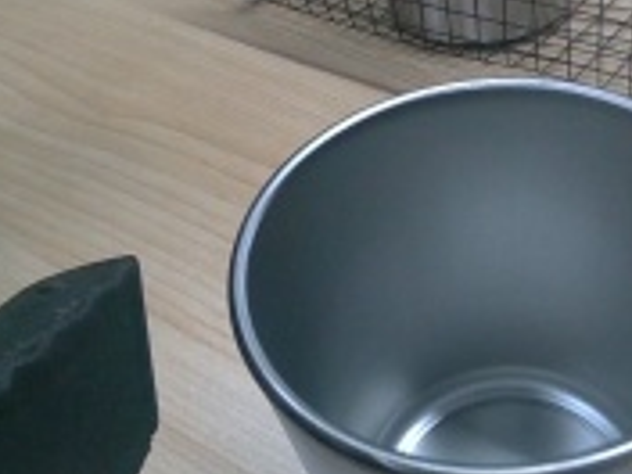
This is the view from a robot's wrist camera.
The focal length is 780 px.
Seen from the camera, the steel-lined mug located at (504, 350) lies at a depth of 19 centimeters.
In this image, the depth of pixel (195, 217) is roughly 30 centimeters.
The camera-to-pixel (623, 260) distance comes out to 16 centimeters.
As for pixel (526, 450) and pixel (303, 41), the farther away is pixel (303, 41).
